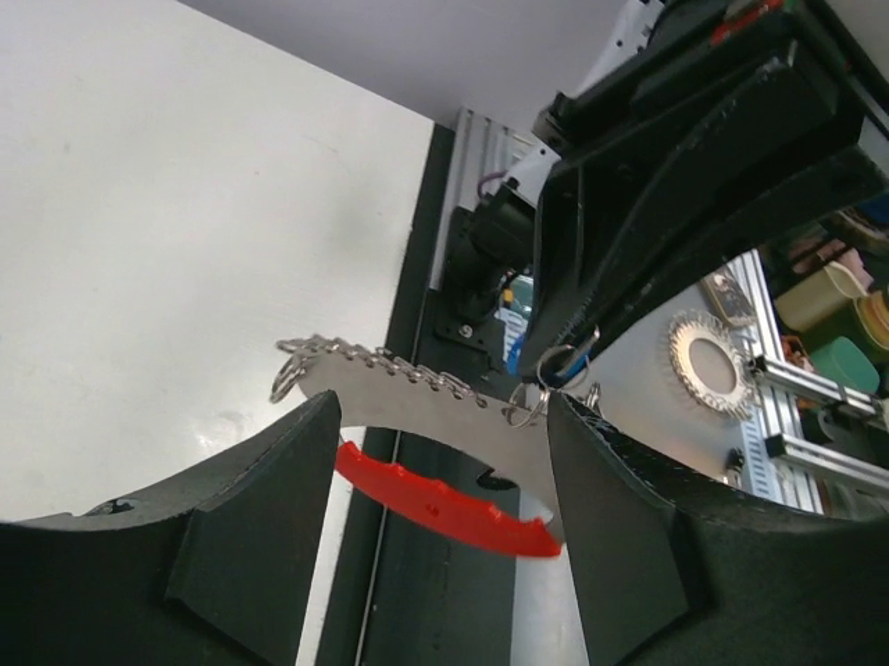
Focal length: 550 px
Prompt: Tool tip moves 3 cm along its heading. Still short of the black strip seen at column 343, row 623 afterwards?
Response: no

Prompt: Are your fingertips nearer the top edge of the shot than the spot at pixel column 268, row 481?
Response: yes

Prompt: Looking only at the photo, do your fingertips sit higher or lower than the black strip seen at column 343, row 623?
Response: higher

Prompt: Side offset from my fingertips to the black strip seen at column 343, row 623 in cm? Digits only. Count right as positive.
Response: -8.1

